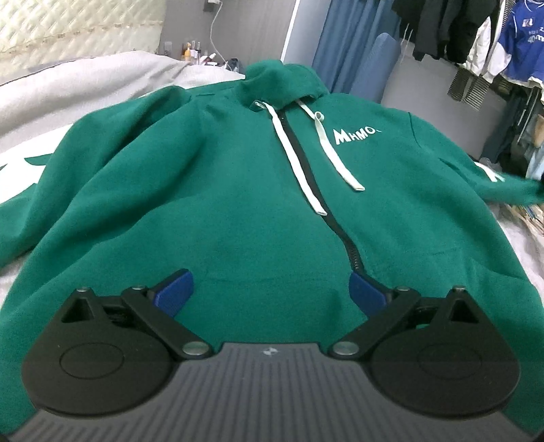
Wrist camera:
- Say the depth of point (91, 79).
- Approximately 32.7 cm.
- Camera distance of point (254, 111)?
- Approximately 41.1 cm.
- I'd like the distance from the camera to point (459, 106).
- Approximately 157.1 cm.
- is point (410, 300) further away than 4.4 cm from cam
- Yes.
